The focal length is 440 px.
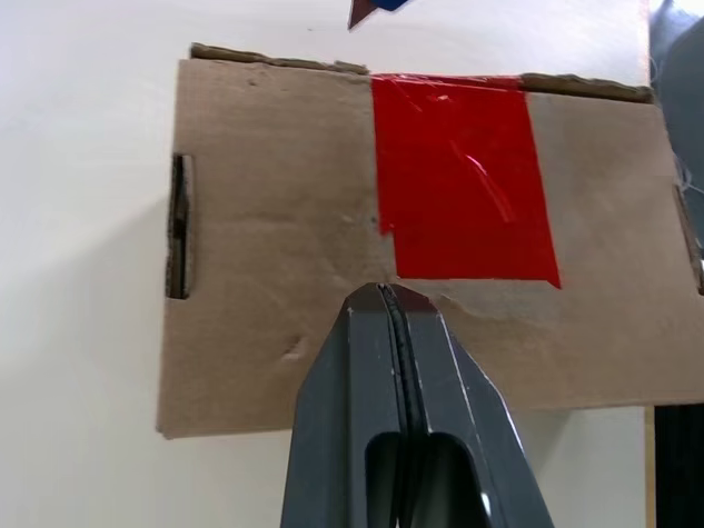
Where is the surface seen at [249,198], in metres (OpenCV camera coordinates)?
(-0.025, -0.016, 0.107)

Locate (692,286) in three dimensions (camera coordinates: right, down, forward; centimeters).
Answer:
(9.3, 0.6, 11.8)

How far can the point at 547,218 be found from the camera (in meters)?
0.117

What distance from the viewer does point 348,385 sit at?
6.1 cm

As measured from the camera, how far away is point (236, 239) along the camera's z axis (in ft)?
0.340

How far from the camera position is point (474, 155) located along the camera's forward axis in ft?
0.395

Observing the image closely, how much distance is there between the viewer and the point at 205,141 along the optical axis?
11.0 cm

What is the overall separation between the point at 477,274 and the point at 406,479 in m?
0.061

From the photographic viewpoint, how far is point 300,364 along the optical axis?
9.7 centimetres

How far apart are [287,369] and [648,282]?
0.320 feet

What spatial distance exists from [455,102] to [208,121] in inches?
2.67

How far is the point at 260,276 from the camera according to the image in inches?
4.02

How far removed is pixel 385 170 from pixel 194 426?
7.6cm

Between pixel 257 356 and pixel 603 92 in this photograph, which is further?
pixel 603 92

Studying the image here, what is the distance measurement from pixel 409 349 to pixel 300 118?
7.4 centimetres

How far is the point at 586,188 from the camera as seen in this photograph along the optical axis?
122mm

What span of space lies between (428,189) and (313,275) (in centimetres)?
3.9

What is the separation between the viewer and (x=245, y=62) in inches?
4.68

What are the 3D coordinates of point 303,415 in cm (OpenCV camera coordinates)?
(-0.7, 2.1, 6.0)
